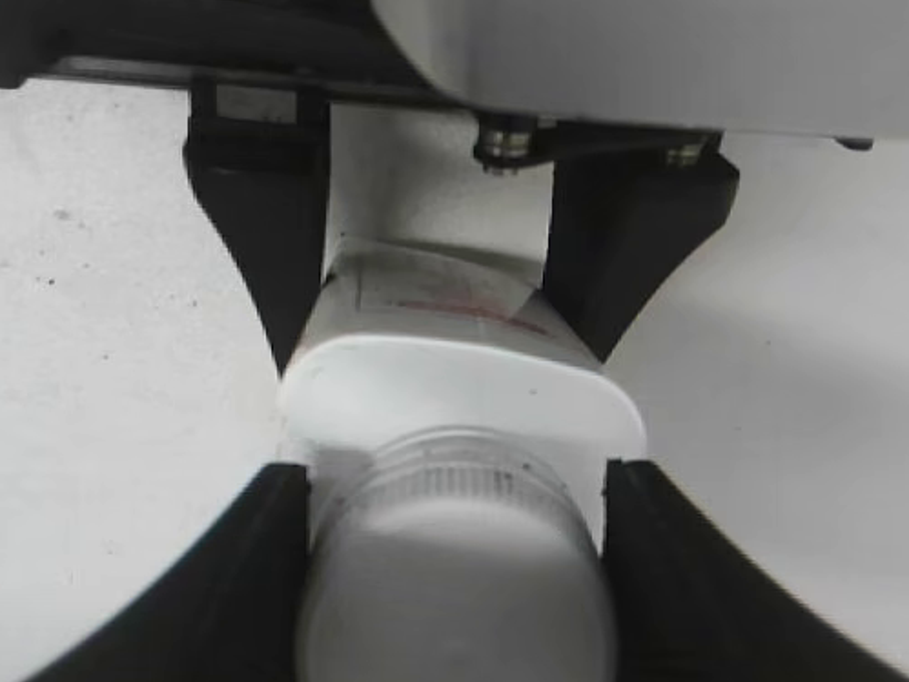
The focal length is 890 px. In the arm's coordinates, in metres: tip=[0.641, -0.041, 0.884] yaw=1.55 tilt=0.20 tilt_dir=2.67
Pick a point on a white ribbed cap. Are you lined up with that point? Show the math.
White ribbed cap: pixel (454, 642)
Going straight down, the gripper lands at: (460, 533)
Offset right in the image ≈ -0.003 m
Offset up in the image ≈ -0.005 m
Image right, in the arm's axes = (cos(yaw), sin(yaw)) = (cos(1.55), sin(1.55)) = (0.021, 1.000)
Image up, in the arm's axes = (-sin(yaw), cos(yaw)) = (-1.000, 0.021)
Move = offset right · image right + offset up · image up = -0.003 · (0.021, 1.000) + (-0.005) · (-1.000, 0.021) = (0.005, -0.003) m
Goal = tip + move = (0.641, -0.041) + (0.005, -0.003) = (0.646, -0.044) m
Distance to move = √(0.005² + (-0.003)²) = 0.006 m
Lined up (within 0.02 m)? 0.006 < 0.02, so yes
